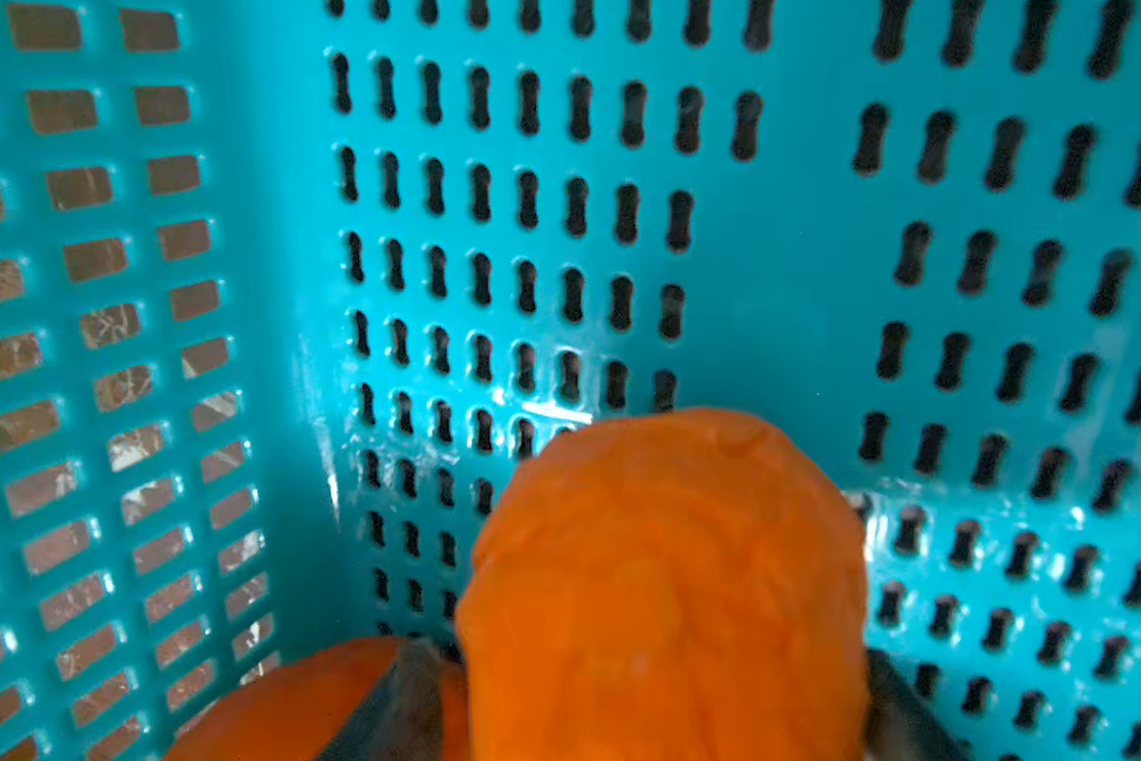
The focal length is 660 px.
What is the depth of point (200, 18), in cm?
10.5
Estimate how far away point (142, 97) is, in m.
0.11
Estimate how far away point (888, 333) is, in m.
0.10
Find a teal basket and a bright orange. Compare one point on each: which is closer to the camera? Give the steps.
Teal basket: pixel (341, 98), depth ≈ 11.5 cm
Bright orange: pixel (659, 622), depth ≈ 7.3 cm
Compare the depths: 7.3 < 11.5
Closer: bright orange
